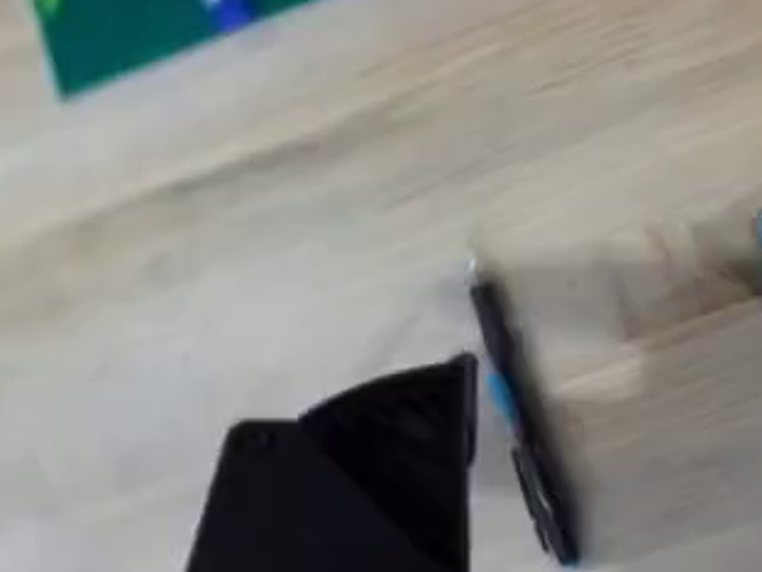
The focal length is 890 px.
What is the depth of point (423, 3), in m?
0.42
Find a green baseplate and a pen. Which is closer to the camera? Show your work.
Green baseplate: at (123, 8), depth ≈ 44.5 cm
Pen: at (536, 458), depth ≈ 39.4 cm
Comparison: 39.4 < 44.5
Closer: pen
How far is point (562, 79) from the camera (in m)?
0.41
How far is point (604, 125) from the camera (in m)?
0.41
